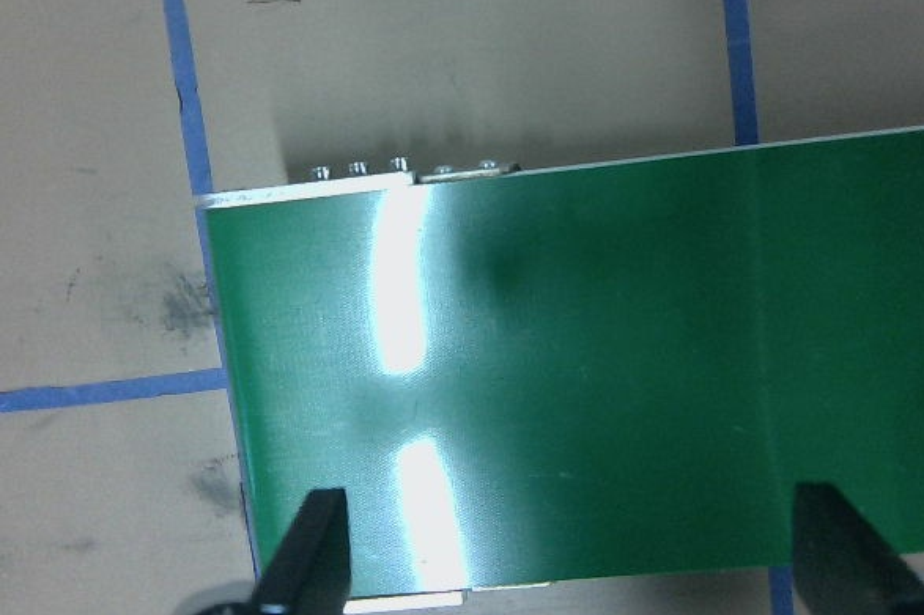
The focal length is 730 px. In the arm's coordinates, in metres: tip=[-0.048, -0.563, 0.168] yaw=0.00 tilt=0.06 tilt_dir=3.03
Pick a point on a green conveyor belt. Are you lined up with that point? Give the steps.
Green conveyor belt: pixel (578, 371)
Spot straight below the gripper: (560, 374)
Error right in the image ≈ 0.007 m
Error up in the image ≈ 0.000 m
Image right, in the arm's axes = (cos(yaw), sin(yaw)) = (cos(0.00), sin(0.00)) = (1.000, 0.000)
Image up, in the arm's axes = (-sin(yaw), cos(yaw)) = (0.000, 1.000)
Move = error right * image right + error up * image up = 0.007 * (1.000, 0.000) + 0.000 * (0.000, 1.000) = (0.007, 0.000) m
New position = tip + move = (-0.048, -0.563) + (0.007, 0.000) = (-0.041, -0.563) m
Length of the move = sqrt(0.007^2 + 0.000^2) = 0.007 m
Lined up (within 0.02 m)? 0.007 < 0.02, so yes
